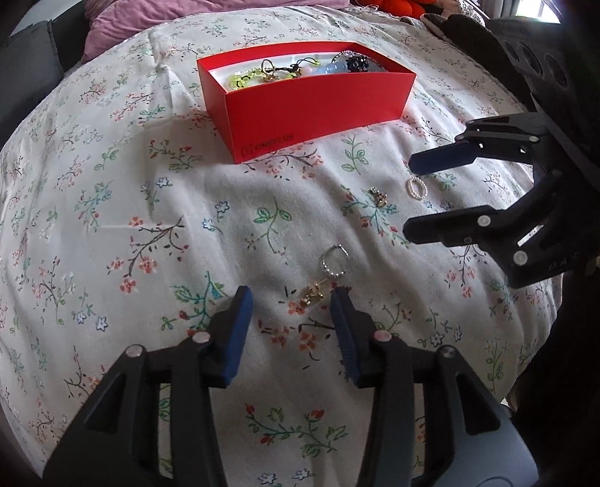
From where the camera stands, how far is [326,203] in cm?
14.2

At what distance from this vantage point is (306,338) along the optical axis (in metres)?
0.11

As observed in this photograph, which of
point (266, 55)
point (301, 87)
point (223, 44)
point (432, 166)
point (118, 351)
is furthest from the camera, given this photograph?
point (223, 44)

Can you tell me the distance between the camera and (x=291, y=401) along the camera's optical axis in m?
0.09

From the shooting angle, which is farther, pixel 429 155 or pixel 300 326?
pixel 429 155

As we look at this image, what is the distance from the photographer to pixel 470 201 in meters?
0.15

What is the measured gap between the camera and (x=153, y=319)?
10.3cm

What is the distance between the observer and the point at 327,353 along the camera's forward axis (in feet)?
0.34

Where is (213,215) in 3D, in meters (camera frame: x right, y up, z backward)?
(-0.046, 0.012, -0.134)

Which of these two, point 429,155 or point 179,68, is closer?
point 429,155

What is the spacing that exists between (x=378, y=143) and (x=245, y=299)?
0.528 ft

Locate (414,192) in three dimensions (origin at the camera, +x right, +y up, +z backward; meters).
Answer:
(0.096, 0.033, -0.157)

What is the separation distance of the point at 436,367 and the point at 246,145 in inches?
6.24

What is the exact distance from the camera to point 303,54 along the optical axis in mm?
176

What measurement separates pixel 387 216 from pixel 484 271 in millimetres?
90

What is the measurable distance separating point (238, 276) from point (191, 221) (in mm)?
45

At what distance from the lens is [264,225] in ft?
0.44
